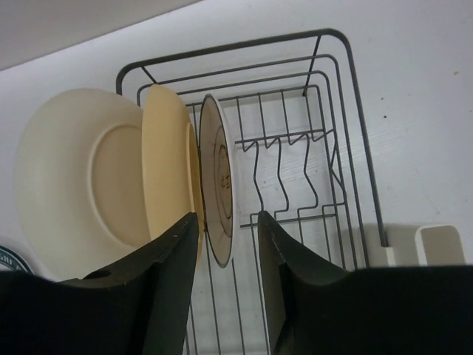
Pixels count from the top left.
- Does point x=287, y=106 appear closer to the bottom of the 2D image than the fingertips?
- no
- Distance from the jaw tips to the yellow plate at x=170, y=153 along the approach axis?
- 7.0 centimetres
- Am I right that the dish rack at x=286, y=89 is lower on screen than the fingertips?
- no
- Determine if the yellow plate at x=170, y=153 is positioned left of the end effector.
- yes
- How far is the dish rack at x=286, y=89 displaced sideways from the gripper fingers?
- 7.4 centimetres to the right
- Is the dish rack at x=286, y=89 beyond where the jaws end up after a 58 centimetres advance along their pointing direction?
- no
